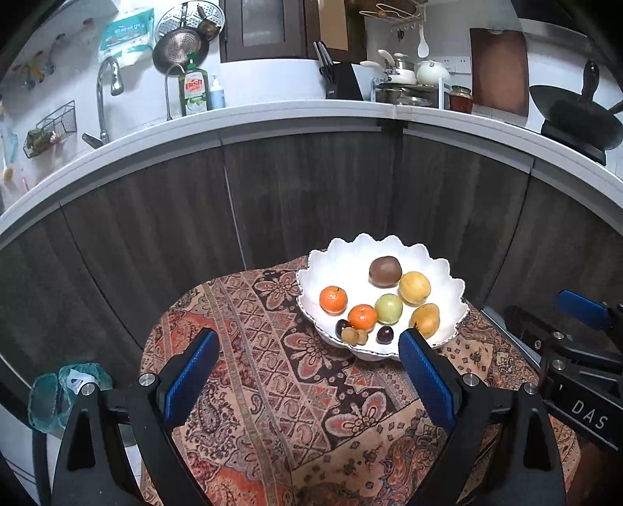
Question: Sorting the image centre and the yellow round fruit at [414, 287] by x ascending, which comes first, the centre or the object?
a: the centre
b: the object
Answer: a

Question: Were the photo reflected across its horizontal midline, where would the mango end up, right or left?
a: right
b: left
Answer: a

